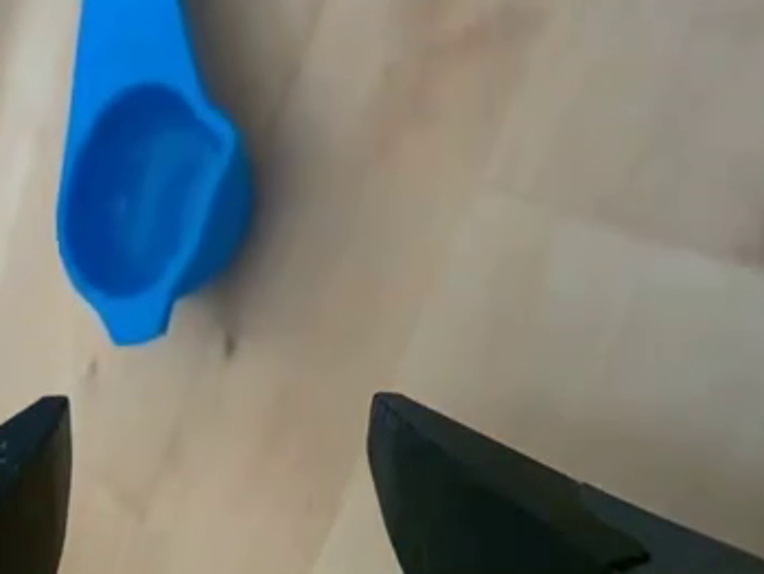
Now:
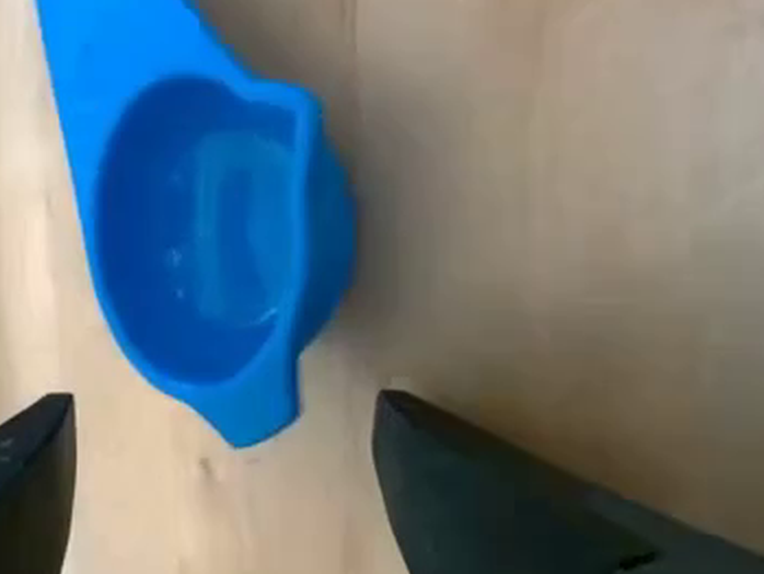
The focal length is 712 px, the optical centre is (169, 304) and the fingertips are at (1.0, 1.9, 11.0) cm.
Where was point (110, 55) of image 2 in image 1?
[122, 51]
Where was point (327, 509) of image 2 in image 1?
[166, 410]
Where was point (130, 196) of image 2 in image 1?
[104, 156]
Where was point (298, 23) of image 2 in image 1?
[258, 77]
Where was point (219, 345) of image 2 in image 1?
[129, 273]
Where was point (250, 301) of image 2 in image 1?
[161, 249]
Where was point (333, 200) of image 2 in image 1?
[233, 199]
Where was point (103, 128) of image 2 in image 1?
[100, 103]
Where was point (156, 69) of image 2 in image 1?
[150, 73]
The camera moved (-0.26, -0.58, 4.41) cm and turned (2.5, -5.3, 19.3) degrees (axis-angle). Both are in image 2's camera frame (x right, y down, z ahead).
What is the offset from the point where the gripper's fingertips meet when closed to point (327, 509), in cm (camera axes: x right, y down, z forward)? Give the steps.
In image 1: (166, 410)
Lens distortion: small
Corrected for the turn = (166, 410) rotated by (-2.5, 5.3, -19.3) degrees = (272, 426)
Parallax in y = 426 - 509 = -83 px
Pixels from centre = 426 - 304 = 122 px
Depth = (focal length · move down - pixels from centre · move ahead) / parallax = (712 · (-0.58) - 122 · 4.41) / (-83) = (-412.96 - 538.02) / (-83) = -950.98 / (-83) = 11.5 cm
Right of the camera = (x - centre x) · depth / focal length = (327 - 169) · 11.5 / 712 = 2.6 cm
Down from the camera = (y - centre y) · depth / focal length = (509 - 304) · 11.5 / 712 = 3.3 cm
Offset = (right, down, depth) - fingertips = (2.6, 3.3, 11.5) - (1.0, 1.9, 11.0) = (1.6, 1.4, 0.5) cm
Would closing now pinch that exact spot? maybe
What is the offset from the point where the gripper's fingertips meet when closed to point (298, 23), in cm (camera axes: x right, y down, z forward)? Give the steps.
In image 1: (258, 77)
Lens distortion: small
Corrected for the turn = (258, 77) rotated by (-2.5, 5.3, -19.3) degrees = (248, 81)
Parallax in y = 81 - 23 = 58 px
Pixels from centre = 81 - 304 = -223 px
Depth = (focal length · move down - pixels from centre · move ahead) / parallax = (712 · (-0.58) - (-223) · 4.41) / 58 = (-412.96 - (-983.43)) / 58 = 570.47 / 58 = 9.8 cm
Right of the camera = (x - centre x) · depth / focal length = (298 - 169) · 9.8 / 712 = 1.8 cm
Down from the camera = (y - centre y) · depth / focal length = (23 - 304) · 9.8 / 712 = -3.9 cm
Offset = (right, down, depth) - fingertips = (1.8, -3.9, 9.8) - (1.0, 1.9, 11.0) = (0.8, -5.8, -1.2) cm
Would closing now pinch that exact spot? no
